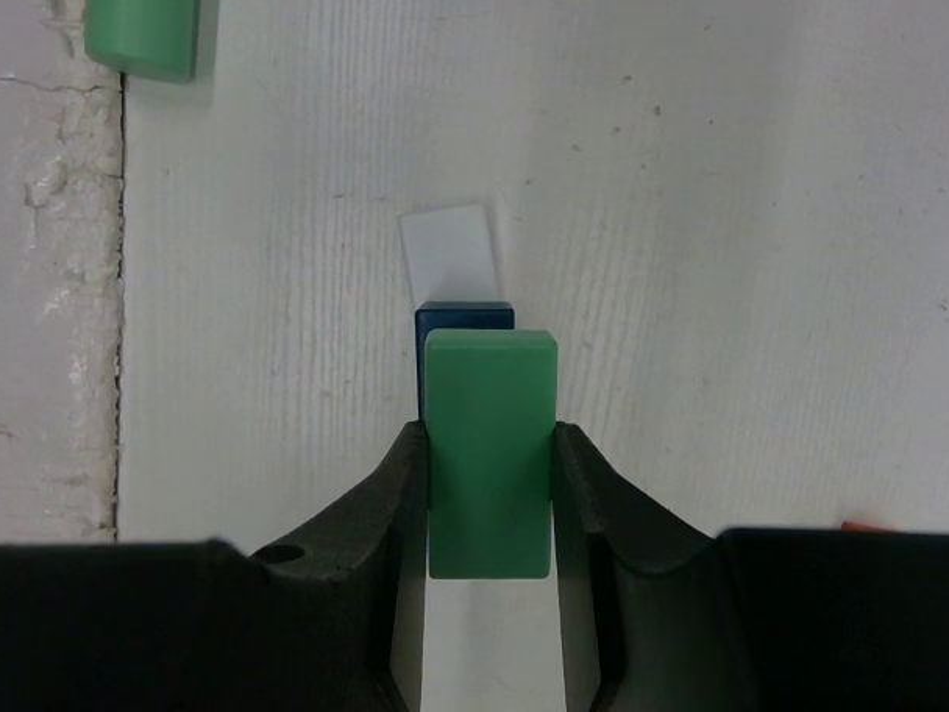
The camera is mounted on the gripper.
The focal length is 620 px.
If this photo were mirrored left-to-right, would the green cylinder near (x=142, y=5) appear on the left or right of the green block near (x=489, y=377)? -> right
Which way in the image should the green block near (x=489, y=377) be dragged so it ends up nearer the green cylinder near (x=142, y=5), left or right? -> left
